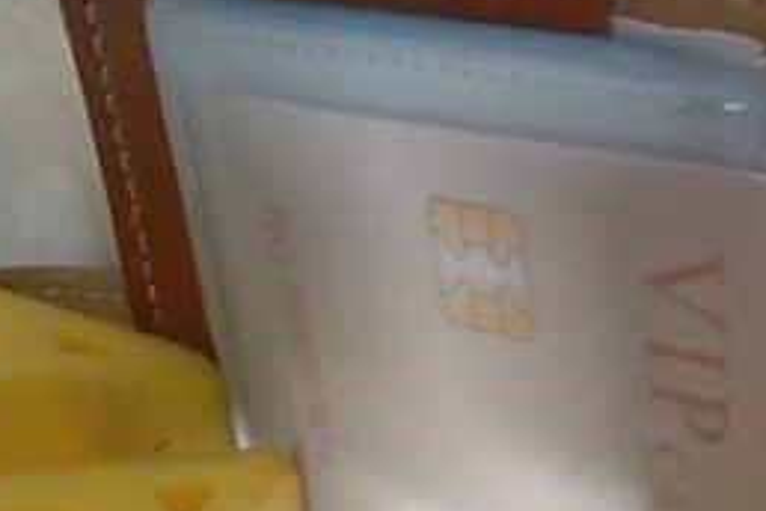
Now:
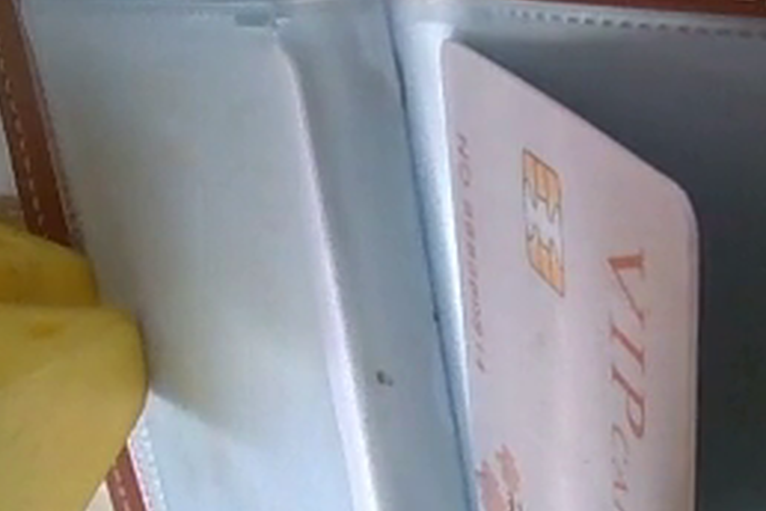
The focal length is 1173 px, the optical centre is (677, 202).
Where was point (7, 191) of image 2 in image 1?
[94, 266]
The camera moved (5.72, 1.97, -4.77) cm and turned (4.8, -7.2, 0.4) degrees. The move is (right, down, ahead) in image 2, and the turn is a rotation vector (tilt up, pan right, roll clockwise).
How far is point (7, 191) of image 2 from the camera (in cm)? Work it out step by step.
Same point in image 1: (94, 266)
Lens distortion: too large to triangulate
Depth ≈ 18.5 cm
